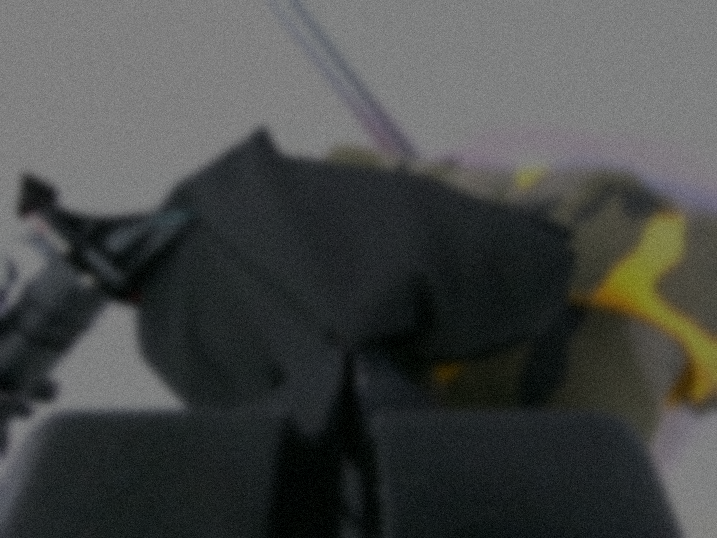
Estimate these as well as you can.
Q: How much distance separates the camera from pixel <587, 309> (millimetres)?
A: 225
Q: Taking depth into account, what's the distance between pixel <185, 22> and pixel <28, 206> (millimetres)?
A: 235
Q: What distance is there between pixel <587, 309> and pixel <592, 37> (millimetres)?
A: 165
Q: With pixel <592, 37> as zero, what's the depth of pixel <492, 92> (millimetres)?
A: 105
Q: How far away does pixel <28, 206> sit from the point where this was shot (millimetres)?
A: 366
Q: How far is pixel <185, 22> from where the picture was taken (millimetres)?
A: 440
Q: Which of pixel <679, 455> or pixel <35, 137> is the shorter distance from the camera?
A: pixel <679, 455>
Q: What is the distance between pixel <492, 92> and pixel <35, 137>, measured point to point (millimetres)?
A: 424
